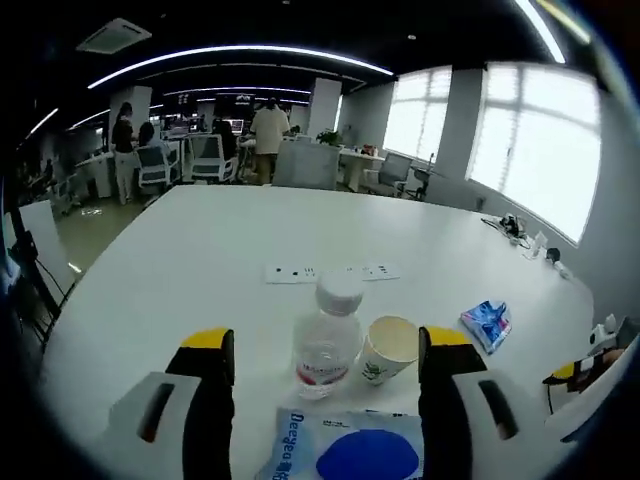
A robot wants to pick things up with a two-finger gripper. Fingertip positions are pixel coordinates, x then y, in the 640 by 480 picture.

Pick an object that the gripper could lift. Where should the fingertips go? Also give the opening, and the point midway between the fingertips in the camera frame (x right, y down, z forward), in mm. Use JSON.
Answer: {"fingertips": [[298, 305], [365, 331]], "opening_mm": 52, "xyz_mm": [3, 57, 142]}

